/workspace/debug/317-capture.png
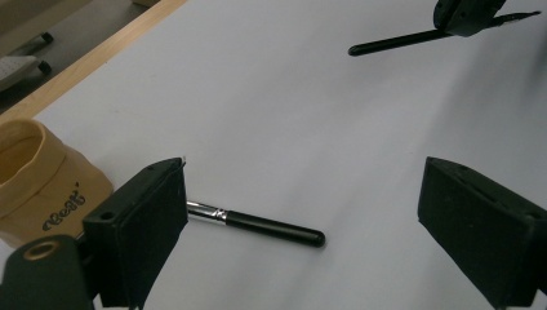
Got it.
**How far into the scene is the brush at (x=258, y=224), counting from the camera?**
About 20.3 cm

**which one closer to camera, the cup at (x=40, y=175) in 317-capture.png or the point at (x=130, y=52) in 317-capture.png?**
The cup at (x=40, y=175) in 317-capture.png

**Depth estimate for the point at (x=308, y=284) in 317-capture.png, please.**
About 18.4 cm

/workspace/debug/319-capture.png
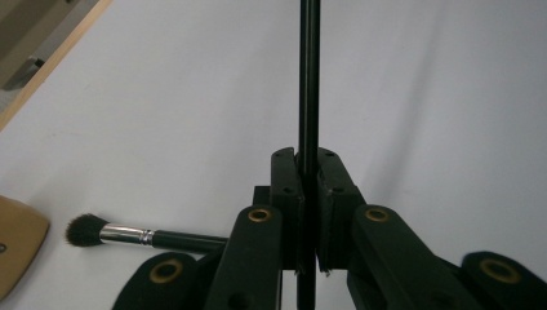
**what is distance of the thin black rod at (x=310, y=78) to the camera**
About 8.2 cm

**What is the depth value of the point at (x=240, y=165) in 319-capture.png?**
About 19.4 cm

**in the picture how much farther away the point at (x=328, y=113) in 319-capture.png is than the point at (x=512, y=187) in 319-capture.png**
About 5.4 cm

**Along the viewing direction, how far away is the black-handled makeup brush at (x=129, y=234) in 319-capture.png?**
About 18.8 cm

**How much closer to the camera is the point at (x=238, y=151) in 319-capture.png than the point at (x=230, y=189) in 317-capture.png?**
3.6 cm

